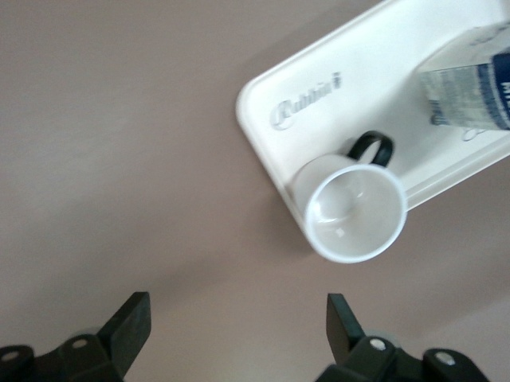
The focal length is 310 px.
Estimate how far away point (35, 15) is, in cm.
29.6
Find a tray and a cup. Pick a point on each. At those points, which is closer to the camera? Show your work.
Tray: at (349, 85), depth ≈ 33.4 cm
Cup: at (351, 203), depth ≈ 37.2 cm
Depths: 33.4 < 37.2
Closer to the camera: tray
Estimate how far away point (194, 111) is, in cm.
33.2
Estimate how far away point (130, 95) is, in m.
0.322
